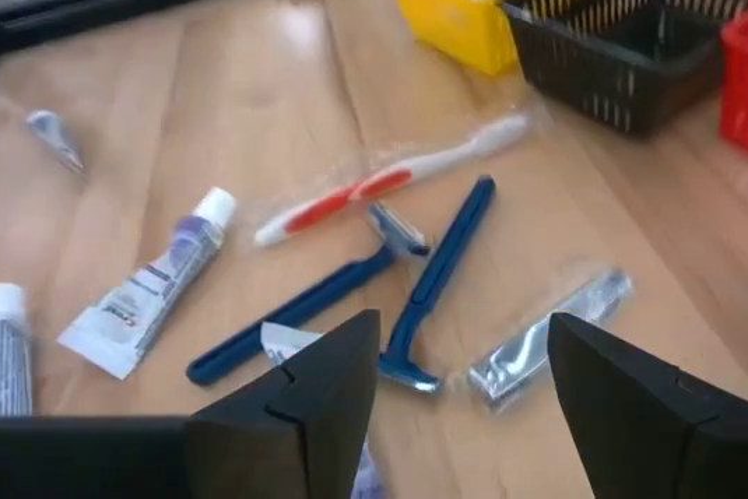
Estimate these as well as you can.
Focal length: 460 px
Input: Of the gripper's right or left sides in the wrist camera view, which one lacks the tube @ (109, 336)?
Output: right
Input: In a 1x2 grid whose cells are indexed by increasing x, which cell contains the tube, column 1 or column 0?
Output: column 0
